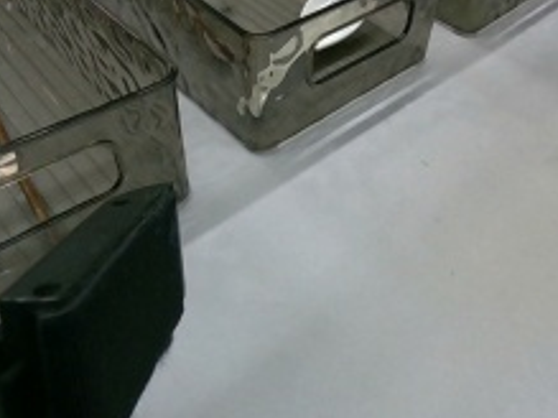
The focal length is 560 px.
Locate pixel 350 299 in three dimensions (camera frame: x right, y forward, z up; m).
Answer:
(0.033, 0.250, -0.041)

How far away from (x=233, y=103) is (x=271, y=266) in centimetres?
9.2

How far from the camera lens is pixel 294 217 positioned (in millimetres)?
280

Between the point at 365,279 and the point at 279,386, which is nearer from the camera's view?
the point at 279,386

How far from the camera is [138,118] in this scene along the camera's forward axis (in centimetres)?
23.3

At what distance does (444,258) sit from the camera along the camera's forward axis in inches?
10.38

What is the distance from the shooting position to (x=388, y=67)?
1.111 ft

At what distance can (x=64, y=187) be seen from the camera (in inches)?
11.44

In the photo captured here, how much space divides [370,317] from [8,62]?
0.271 meters

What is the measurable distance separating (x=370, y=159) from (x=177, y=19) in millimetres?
128

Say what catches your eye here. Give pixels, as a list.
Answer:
- clear bins (228, 8)

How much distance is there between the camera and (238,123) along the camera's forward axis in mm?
303

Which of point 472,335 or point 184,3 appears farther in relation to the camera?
point 184,3

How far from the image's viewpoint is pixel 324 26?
0.269 m

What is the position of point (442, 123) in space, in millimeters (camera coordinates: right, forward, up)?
(100, 326, 52)

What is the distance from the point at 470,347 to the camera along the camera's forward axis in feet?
0.770

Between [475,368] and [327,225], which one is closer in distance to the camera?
[475,368]

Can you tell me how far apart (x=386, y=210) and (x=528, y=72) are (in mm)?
168
